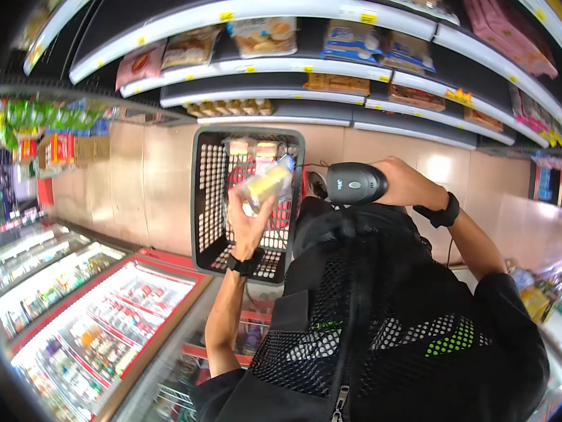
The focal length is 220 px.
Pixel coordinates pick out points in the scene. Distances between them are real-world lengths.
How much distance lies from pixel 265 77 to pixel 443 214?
706 mm

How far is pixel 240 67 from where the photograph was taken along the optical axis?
47.9 cm

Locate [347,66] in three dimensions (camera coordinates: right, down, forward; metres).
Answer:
(0.162, -0.366, 0.440)

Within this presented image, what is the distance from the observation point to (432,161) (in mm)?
1243

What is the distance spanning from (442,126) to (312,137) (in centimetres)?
86.0

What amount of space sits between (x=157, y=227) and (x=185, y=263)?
41.4cm

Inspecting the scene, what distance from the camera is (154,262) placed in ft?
4.575

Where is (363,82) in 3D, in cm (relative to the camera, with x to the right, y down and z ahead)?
(28.7, -46.0, 63.5)

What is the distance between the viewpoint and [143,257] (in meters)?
1.422

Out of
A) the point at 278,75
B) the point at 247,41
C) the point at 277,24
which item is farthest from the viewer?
the point at 278,75

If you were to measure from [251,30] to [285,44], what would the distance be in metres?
0.100

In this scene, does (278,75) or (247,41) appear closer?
(247,41)

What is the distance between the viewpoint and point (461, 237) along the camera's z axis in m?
0.254

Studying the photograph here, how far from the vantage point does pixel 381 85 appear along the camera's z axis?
2.119 ft

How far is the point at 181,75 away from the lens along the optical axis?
50.8 centimetres

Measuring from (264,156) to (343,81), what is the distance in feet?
1.298

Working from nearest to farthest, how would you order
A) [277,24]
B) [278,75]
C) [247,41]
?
[277,24] < [247,41] < [278,75]

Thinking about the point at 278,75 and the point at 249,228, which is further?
the point at 278,75

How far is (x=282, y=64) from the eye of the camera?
46.1cm

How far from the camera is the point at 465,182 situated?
3.963 ft

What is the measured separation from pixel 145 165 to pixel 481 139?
2.573 metres

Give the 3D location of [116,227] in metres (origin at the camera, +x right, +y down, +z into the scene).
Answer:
(-1.633, 0.176, 1.670)
